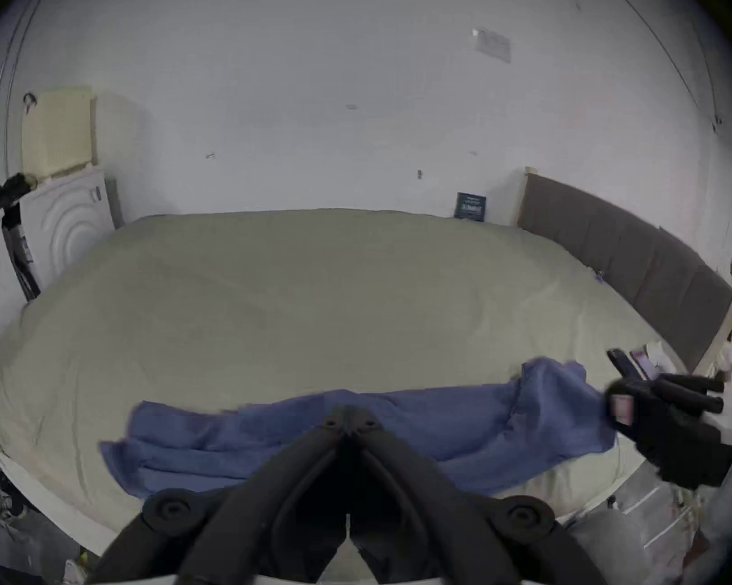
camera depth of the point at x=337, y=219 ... 93.2 cm
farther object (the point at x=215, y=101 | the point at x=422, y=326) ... the point at x=215, y=101
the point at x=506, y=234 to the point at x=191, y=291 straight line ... 113.9 cm
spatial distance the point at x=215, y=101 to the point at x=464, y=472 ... 141.4 cm
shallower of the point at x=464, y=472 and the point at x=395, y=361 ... the point at x=464, y=472
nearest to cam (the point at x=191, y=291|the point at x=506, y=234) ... the point at x=191, y=291
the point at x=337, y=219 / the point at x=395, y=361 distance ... 70.1 cm
